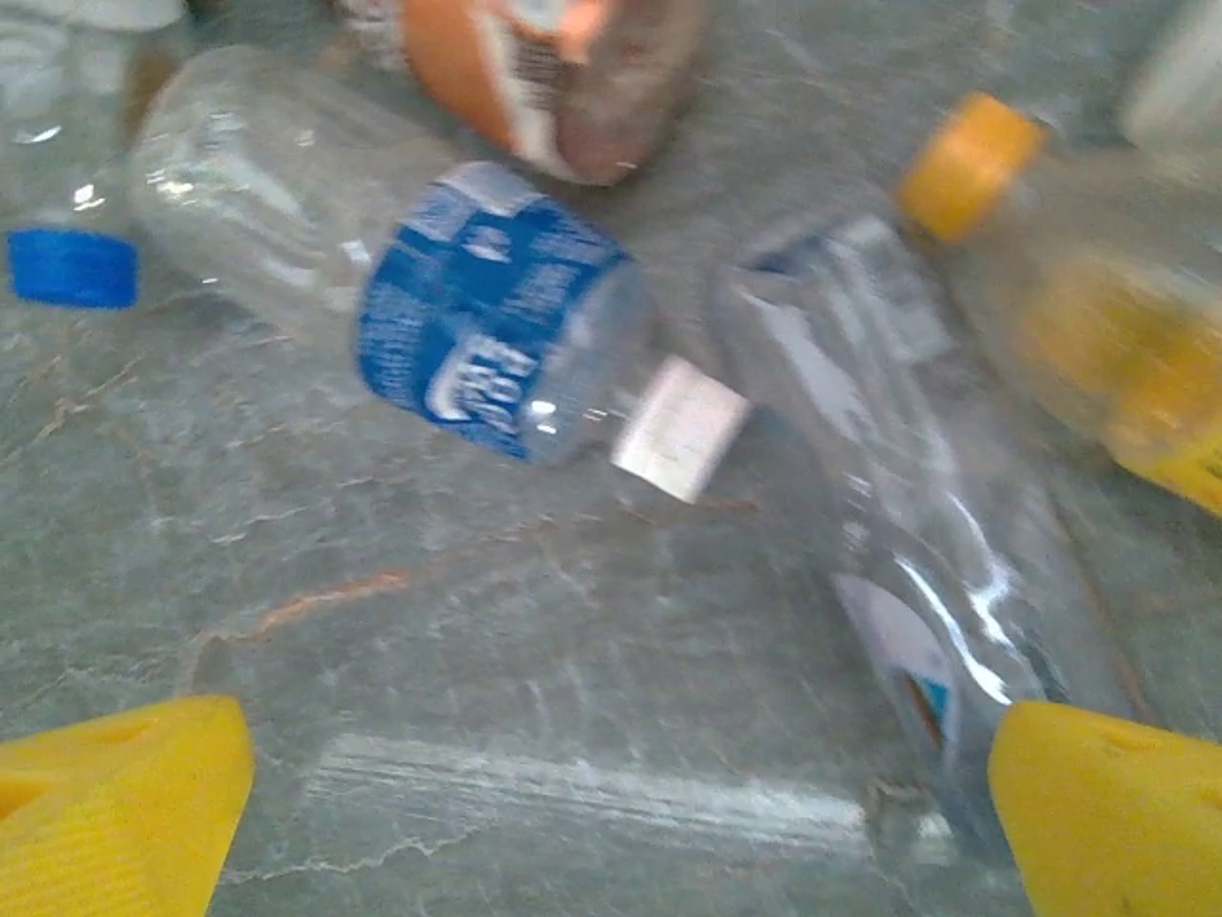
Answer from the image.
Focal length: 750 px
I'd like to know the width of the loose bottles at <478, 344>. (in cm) Just about 6.3 cm.
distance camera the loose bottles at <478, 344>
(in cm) Estimated at 16.4 cm.
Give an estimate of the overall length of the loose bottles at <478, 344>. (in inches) Estimated 6.3 in.
